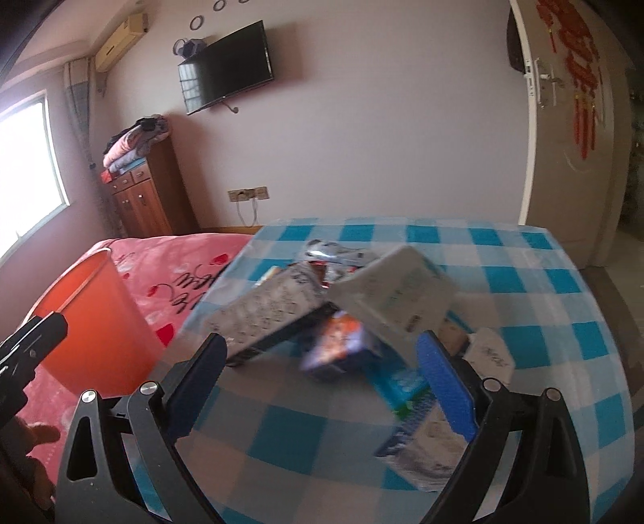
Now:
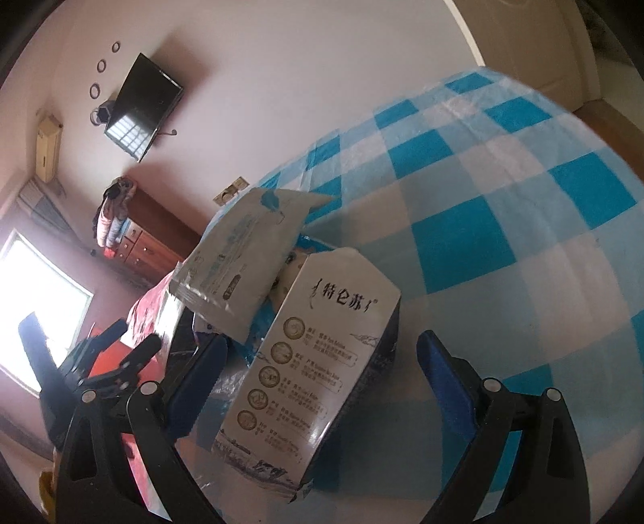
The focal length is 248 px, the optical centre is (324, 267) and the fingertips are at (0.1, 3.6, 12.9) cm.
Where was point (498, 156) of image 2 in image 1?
[550, 306]
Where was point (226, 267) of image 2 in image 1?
[404, 304]
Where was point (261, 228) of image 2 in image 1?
[430, 287]
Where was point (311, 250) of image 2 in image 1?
[456, 320]
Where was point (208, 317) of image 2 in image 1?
[386, 339]
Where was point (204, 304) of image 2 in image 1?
[381, 326]
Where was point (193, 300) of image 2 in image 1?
[367, 317]
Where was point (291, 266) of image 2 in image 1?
[444, 326]
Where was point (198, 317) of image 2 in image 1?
[372, 335]
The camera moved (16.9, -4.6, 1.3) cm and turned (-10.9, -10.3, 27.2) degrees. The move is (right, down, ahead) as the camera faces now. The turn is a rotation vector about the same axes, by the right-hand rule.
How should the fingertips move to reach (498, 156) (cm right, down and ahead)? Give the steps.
Match in image 1: (550, 306)
Lens distortion: too large to triangulate
Estimated depth ≈ 13.9 cm
Right of the camera ≈ 13.2 cm
Down from the camera ≈ -8.3 cm
Offset = (right, down, depth) − fingertips = (13.2, -8.3, 13.9) − (0.1, 3.6, 12.9) = (13.1, -11.9, 1.0) cm
Would closing now pinch that exact spot? no
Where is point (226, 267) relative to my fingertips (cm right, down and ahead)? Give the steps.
Match in image 1: (404, 304)
Lens distortion: small
Corrected for the turn = (404, 304) rotated by (10.9, 10.3, -27.2) degrees = (453, 204)
Shift in x = 453 − 226 = 227 px
Pixels from centre = 453 − 324 = 129 px
Depth = (focal length × move right − pixels from centre × move ahead) ÷ shift = (248 × 16.9 − 129 × 1.3) ÷ 227 = (4191.2 − 167.7) ÷ 227 = 4023.5 ÷ 227 = 17.7 cm
Right of the camera ≈ -7.4 cm
Down from the camera ≈ 0.0 cm
Offset = (right, down, depth) − fingertips = (-7.4, 0.0, 17.7) − (0.1, 3.6, 12.9) = (-7.5, -3.6, 4.8) cm
Would closing now pinch that exact spot? no
